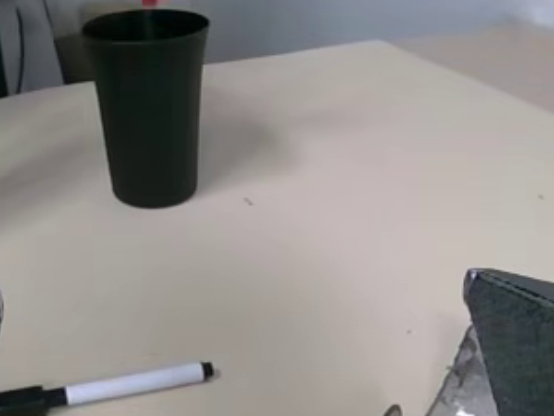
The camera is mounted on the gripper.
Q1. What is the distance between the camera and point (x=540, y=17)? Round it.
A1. 35 in

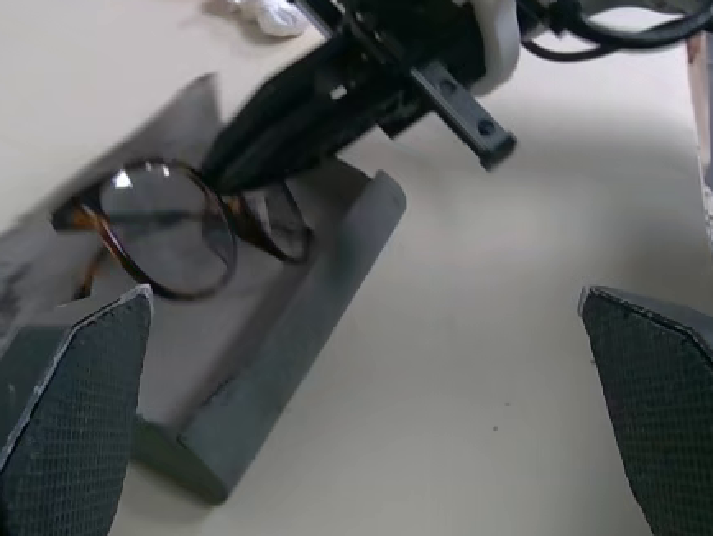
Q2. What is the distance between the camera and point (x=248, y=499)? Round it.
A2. 8 in

